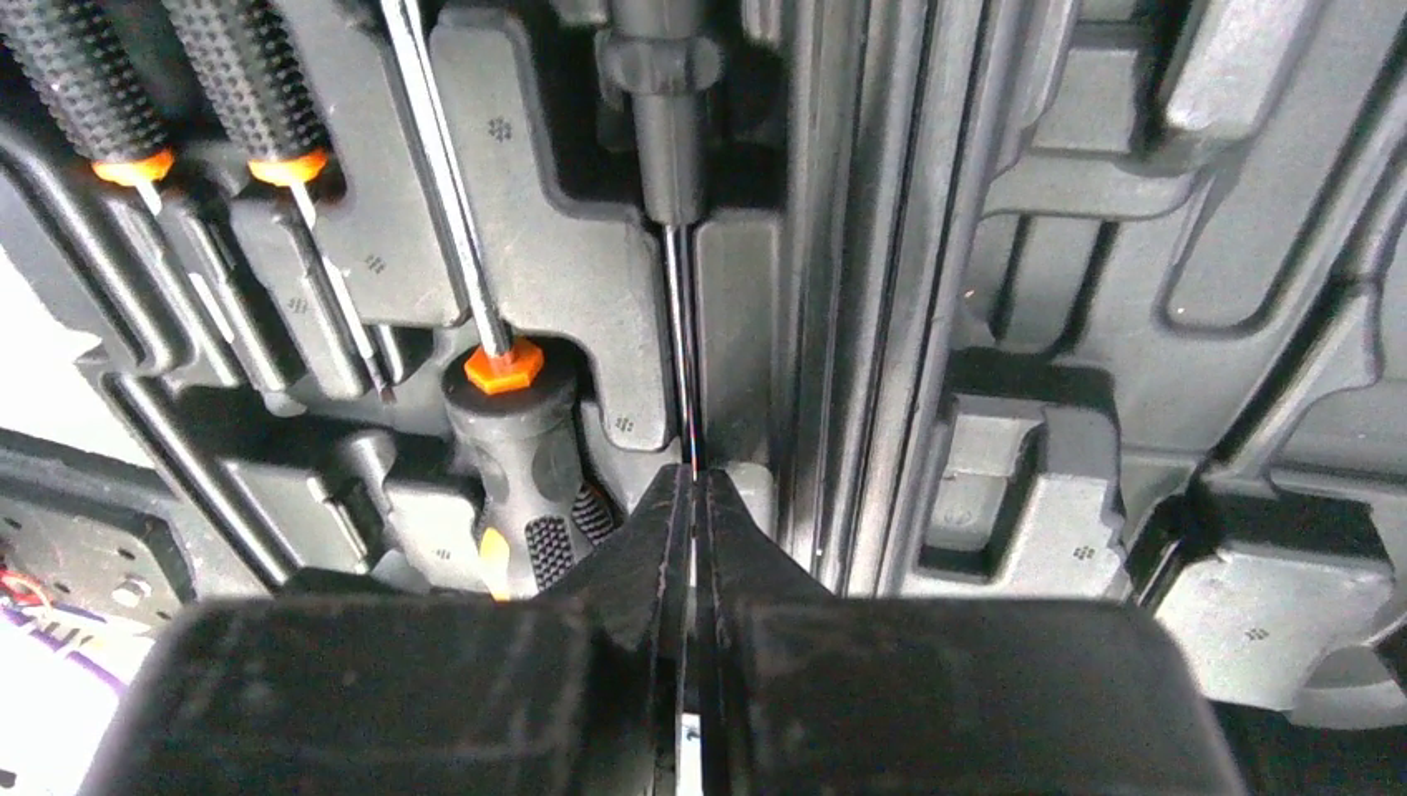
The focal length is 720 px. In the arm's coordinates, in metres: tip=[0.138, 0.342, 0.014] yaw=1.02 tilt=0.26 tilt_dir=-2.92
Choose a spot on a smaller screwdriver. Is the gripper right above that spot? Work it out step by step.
Smaller screwdriver: pixel (231, 33)
Going straight down, the gripper lands at: (692, 481)
Offset right in the image ~ -0.052 m
Offset up in the image ~ 0.088 m
Image right, in the arm's axes = (cos(yaw), sin(yaw)) = (cos(1.02), sin(1.02)) = (0.523, 0.852)
Image up, in the arm's axes = (-sin(yaw), cos(yaw)) = (-0.852, 0.523)
Move = offset right * image right + offset up * image up = -0.052 * (0.523, 0.852) + 0.088 * (-0.852, 0.523) = (-0.102, 0.002) m
New position = tip + move = (0.138, 0.342) + (-0.102, 0.002) = (0.036, 0.344) m
Length of the move = sqrt((-0.102)**2 + 0.002**2) = 0.102 m
Lined up (within 0.02 m)? 0.102 >= 0.02, so no
